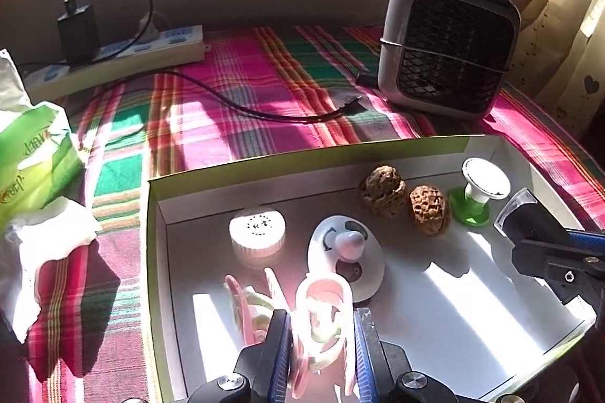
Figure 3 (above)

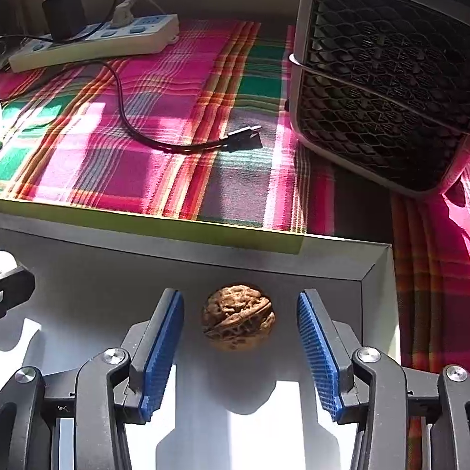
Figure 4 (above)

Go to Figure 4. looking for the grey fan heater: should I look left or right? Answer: right
